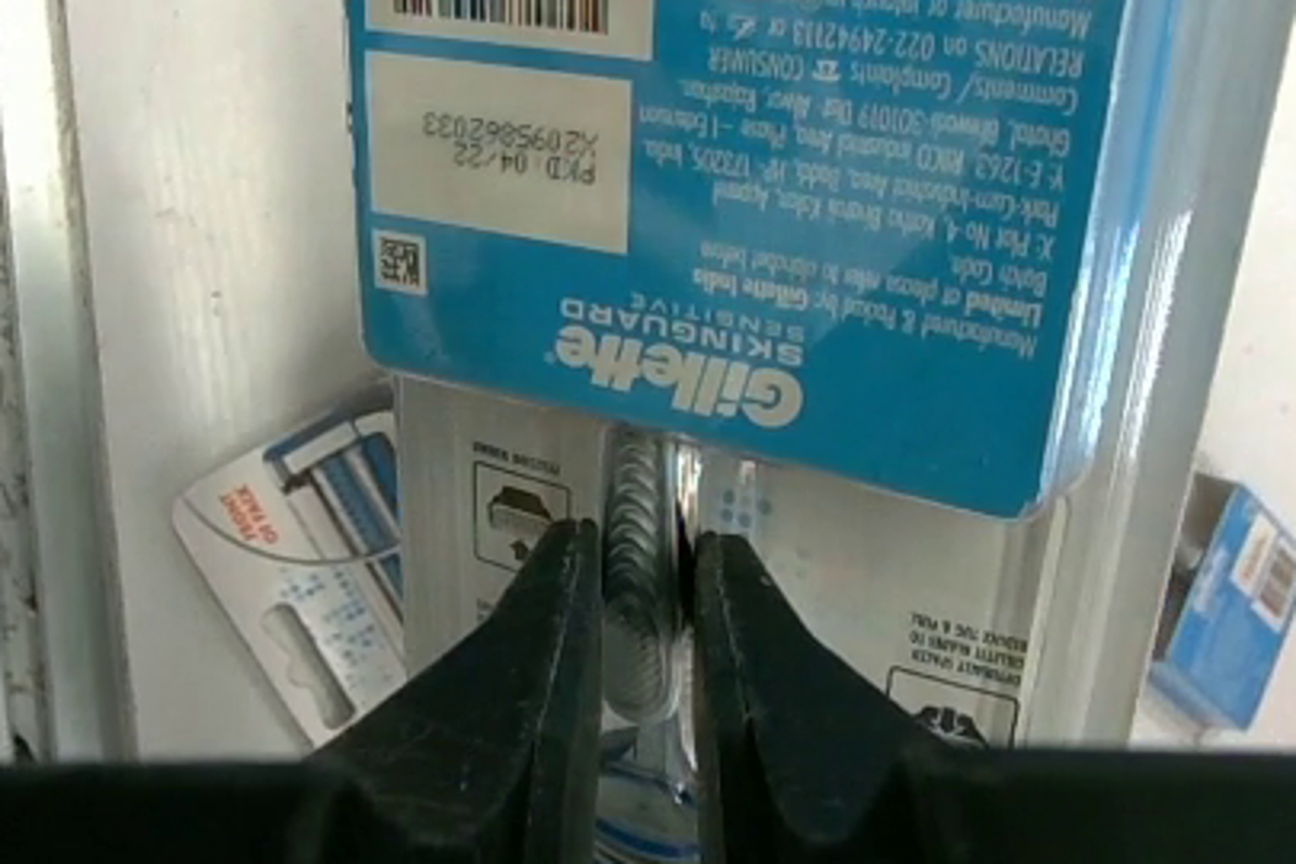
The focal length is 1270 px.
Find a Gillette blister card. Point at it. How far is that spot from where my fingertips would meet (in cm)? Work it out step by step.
Where the fingertips would meet: pixel (627, 535), depth ≈ 14.9 cm
Gillette blister card: pixel (740, 11), depth ≈ 11.6 cm
Ahead = object depth − fingertip depth = 11.6 − 14.9 = -3.3 cm
Right of the fingertips ≈ 1.1 cm
Down from the fingertips ≈ -5.2 cm
Distance = √(ahead² + right² + down²) = √((-3.3)² + 1.1² + (-5.2)²) = 6.3 cm
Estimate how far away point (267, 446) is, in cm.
29.7
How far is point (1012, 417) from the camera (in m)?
0.117
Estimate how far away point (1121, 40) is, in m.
0.103
